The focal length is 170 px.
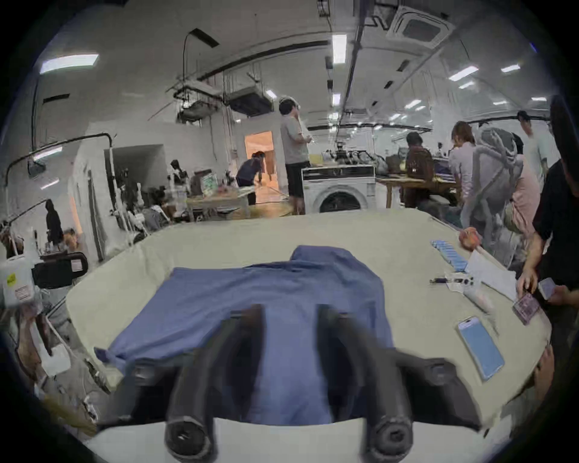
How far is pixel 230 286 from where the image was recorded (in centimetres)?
44.5

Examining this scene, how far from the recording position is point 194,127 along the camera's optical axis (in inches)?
184.90

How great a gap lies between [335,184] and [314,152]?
675.4 centimetres

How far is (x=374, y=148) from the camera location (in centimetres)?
672.6

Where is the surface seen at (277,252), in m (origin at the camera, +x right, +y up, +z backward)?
(-0.045, -0.076, -0.636)

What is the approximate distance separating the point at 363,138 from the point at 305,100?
3.173 metres

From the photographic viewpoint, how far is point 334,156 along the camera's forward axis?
90.85 inches

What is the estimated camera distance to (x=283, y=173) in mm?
6121

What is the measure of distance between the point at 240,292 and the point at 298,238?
38.3 centimetres

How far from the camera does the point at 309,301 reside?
0.363 meters

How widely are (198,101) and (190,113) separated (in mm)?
537

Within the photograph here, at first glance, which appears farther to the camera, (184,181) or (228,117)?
(228,117)

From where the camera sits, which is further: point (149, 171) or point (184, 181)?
point (149, 171)

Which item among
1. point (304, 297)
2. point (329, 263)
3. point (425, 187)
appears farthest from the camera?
point (425, 187)

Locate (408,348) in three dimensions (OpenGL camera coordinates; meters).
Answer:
(0.210, -0.206, -0.209)

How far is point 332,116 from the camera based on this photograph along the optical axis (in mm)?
6549

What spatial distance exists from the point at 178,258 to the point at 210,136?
20.837ft

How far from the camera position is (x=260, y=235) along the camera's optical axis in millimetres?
830

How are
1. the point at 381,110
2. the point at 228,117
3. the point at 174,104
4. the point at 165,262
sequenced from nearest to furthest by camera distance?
the point at 165,262, the point at 174,104, the point at 228,117, the point at 381,110

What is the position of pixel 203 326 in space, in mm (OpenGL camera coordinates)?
(-190, -210, -310)

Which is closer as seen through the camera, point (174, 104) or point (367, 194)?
point (367, 194)

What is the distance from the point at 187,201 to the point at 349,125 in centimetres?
791.4

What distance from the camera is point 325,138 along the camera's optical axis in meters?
6.980
